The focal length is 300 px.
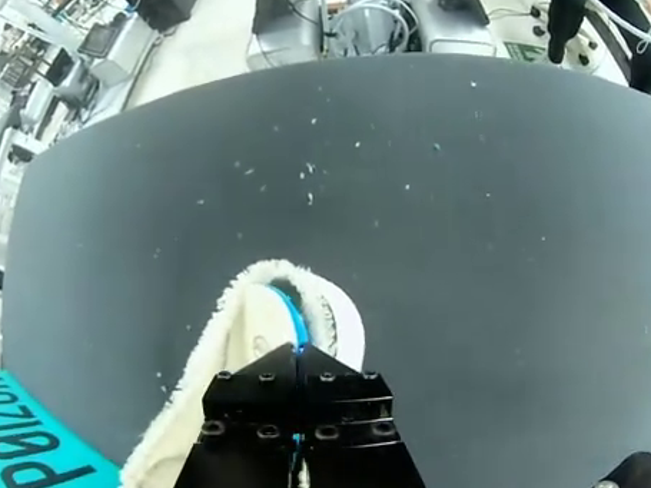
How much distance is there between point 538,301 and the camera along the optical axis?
0.149 meters

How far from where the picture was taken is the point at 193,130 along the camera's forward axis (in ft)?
0.751

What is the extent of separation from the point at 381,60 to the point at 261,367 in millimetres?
225

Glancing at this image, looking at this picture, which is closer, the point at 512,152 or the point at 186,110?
the point at 512,152

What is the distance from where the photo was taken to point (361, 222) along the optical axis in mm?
182

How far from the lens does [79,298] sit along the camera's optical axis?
227mm

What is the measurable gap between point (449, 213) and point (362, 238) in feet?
0.183

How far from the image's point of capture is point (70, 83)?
4.037 feet

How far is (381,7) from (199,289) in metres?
0.875

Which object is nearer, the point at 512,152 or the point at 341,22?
the point at 512,152

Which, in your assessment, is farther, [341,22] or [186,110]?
[341,22]

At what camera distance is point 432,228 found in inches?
6.79

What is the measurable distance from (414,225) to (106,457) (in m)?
0.353

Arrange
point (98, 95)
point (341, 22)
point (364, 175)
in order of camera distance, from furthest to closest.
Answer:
1. point (98, 95)
2. point (341, 22)
3. point (364, 175)

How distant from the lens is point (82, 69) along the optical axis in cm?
127.6

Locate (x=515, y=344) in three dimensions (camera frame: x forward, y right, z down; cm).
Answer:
(14.7, 11.5, 5.9)

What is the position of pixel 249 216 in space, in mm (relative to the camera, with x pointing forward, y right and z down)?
(199, -51, -18)

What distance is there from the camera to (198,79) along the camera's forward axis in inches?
49.34

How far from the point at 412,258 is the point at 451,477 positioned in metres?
0.147

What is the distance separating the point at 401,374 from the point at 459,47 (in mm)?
895

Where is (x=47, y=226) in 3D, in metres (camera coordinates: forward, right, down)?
(0.268, -0.357, -0.021)

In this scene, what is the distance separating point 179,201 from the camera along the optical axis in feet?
0.710

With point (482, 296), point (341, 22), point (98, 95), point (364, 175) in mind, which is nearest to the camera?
point (482, 296)
